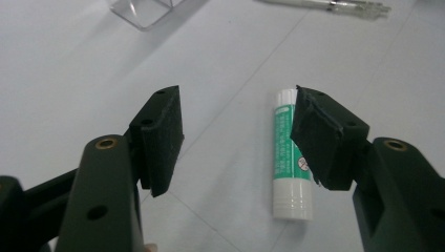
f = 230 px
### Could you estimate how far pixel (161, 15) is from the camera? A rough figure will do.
The camera is 24 cm from pixel (161, 15).

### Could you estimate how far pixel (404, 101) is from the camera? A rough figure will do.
The camera is 21 cm from pixel (404, 101).

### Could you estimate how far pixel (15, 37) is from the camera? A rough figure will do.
The camera is 23 cm from pixel (15, 37).

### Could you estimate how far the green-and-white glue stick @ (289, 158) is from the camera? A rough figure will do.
The camera is 16 cm from the green-and-white glue stick @ (289, 158).

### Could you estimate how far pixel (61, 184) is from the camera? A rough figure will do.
The camera is 7 cm from pixel (61, 184).

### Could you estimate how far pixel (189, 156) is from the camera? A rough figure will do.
The camera is 18 cm from pixel (189, 156).

